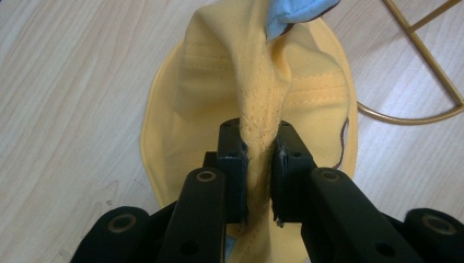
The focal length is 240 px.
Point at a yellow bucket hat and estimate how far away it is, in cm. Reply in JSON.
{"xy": [263, 84], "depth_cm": 9.0}
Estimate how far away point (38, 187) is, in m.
0.221
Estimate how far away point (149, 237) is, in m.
0.059
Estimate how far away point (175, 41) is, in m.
0.220
